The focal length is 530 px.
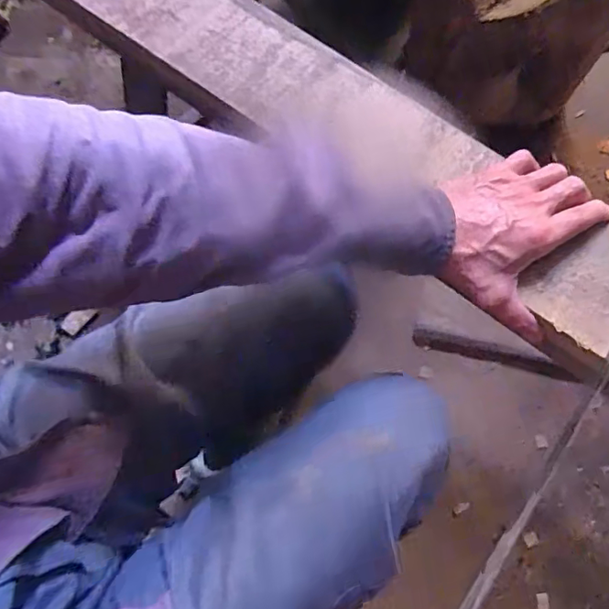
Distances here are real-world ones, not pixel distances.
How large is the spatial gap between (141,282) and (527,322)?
0.276 metres

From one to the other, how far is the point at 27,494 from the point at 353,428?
0.236m

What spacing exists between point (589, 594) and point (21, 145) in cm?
90.1

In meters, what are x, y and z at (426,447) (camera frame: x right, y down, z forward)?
(0.093, 0.103, 0.395)

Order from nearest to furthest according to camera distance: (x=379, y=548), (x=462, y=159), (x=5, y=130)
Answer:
(x=5, y=130) < (x=379, y=548) < (x=462, y=159)

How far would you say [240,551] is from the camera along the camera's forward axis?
1.245 feet

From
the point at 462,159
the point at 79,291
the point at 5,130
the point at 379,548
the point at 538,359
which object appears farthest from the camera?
the point at 538,359

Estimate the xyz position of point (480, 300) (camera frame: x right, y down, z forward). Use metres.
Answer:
(0.137, -0.003, 0.389)

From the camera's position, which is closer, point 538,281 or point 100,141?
point 100,141

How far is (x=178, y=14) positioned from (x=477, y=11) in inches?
19.96

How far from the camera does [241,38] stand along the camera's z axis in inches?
19.56

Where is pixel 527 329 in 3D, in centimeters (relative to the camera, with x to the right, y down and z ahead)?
(17.9, 1.9, 39.8)

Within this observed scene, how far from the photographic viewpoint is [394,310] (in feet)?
2.878

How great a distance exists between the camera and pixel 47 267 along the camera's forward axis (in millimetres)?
308

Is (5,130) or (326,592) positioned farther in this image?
(326,592)

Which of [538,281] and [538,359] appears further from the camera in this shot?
[538,359]

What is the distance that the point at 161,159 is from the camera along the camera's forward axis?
0.993ft

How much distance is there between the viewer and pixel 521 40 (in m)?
0.763

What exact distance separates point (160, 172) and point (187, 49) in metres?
0.265

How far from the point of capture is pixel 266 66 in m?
0.480

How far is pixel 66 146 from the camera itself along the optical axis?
28.4 cm

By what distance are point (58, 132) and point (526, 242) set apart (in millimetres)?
302

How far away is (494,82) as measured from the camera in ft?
2.802
